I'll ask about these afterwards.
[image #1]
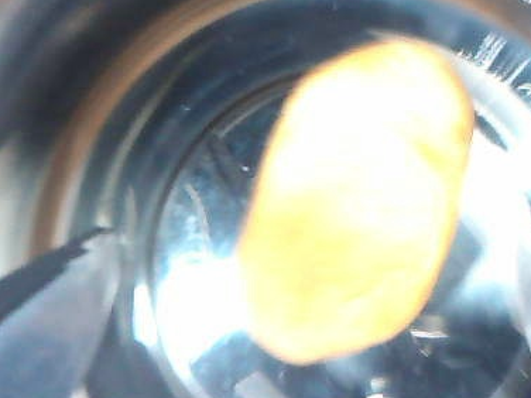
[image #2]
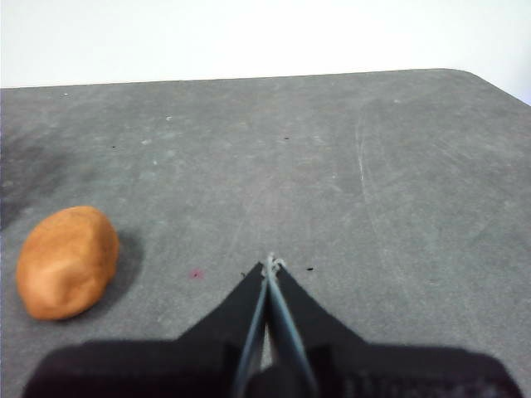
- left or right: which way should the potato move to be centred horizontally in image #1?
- Left
